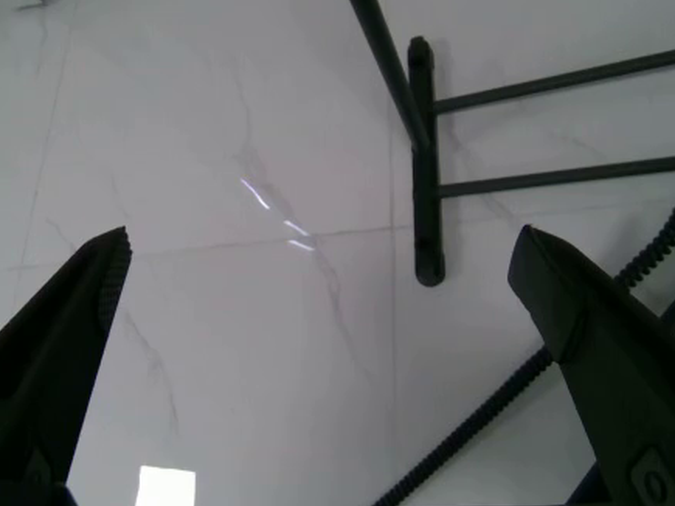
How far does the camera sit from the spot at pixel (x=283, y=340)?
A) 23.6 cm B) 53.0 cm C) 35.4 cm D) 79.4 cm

D

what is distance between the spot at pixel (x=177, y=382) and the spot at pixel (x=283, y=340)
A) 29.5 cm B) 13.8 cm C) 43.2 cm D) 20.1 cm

D

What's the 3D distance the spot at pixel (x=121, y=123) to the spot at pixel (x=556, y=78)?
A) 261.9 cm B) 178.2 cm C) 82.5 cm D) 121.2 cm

C

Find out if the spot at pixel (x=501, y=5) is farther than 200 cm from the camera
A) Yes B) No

B

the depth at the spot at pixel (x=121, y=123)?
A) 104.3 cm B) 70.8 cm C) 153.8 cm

A

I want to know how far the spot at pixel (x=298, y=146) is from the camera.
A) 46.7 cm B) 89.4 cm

B

